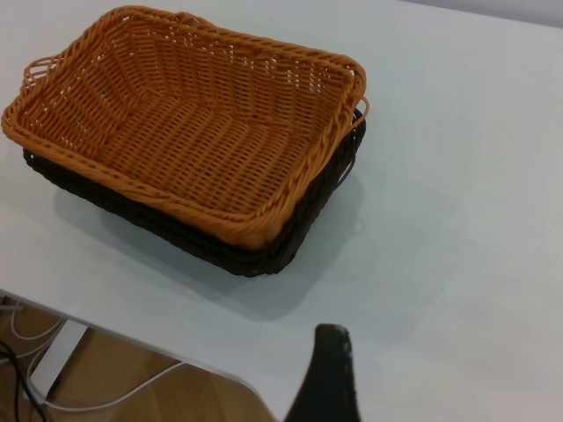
depth to the brown basket near (193,122): 597 mm
depth reading for the black basket near (264,255): 432 mm
real distance the spot at (112,281) to the black basket near (264,255): 189 mm
the spot at (418,200) distance from lens: 562 mm
the spot at (153,381) distance from lens: 1233 mm
shallower of the spot at (142,278) and the spot at (83,399): the spot at (142,278)
the spot at (223,115) depth: 597 mm
the spot at (148,404) depth estimate: 1204 mm
